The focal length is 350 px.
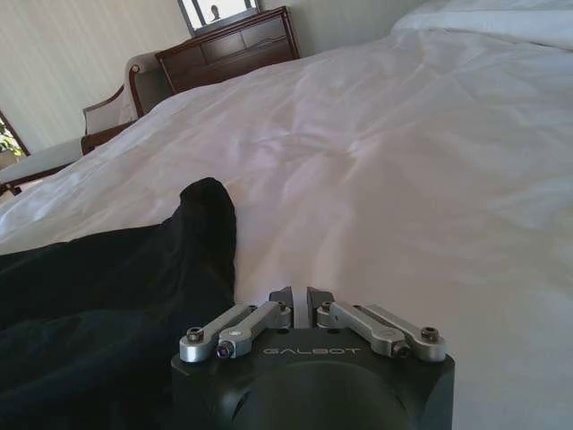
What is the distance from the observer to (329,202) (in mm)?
333

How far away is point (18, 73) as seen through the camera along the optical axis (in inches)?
140.36

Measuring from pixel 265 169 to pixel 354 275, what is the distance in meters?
0.257

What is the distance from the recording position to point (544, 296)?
18.7cm

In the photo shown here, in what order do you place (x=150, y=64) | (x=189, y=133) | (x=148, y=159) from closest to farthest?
(x=148, y=159) → (x=189, y=133) → (x=150, y=64)

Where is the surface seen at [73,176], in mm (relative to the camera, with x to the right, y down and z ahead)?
(-435, -88, 728)

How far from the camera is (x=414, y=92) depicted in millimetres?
528

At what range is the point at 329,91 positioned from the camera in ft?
2.234

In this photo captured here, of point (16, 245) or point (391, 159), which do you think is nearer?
point (391, 159)

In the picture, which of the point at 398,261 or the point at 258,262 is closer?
the point at 398,261

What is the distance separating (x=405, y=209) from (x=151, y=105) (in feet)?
10.500

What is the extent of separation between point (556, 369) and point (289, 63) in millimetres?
1433

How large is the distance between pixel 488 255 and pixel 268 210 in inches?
8.26

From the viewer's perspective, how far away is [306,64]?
117.8cm

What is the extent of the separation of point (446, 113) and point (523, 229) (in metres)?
0.224

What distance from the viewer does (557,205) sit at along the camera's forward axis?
0.236 metres

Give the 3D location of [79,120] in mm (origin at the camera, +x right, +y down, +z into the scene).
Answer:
(-2192, -1057, 3763)

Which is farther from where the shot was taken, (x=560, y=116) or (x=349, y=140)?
(x=349, y=140)

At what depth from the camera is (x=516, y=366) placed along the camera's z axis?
16.6cm

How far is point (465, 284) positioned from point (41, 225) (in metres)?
0.541

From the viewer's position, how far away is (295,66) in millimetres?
1215

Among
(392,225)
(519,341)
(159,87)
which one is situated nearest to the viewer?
(519,341)

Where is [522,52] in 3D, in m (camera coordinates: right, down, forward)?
(0.339, -0.235, 0.492)
